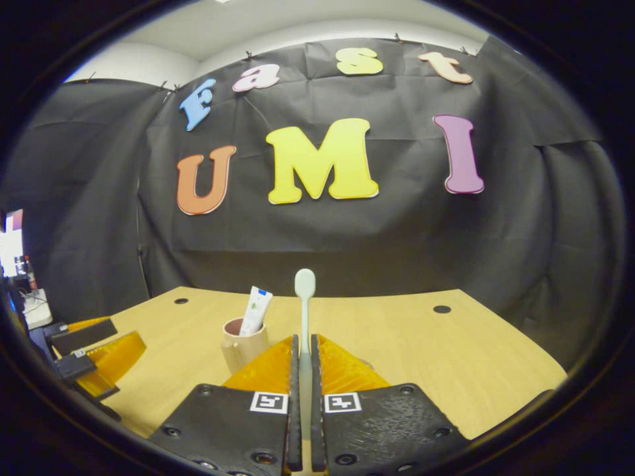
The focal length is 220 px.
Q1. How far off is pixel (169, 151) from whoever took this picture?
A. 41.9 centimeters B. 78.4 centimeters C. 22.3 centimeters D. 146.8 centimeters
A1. B

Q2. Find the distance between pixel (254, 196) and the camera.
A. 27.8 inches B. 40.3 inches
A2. A

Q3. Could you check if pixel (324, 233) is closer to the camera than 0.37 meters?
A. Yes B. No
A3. B

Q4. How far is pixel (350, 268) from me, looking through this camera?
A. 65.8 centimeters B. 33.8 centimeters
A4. A

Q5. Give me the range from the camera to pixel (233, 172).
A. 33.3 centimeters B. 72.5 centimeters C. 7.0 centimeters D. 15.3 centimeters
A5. B

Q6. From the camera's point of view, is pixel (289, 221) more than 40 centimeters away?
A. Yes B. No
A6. A

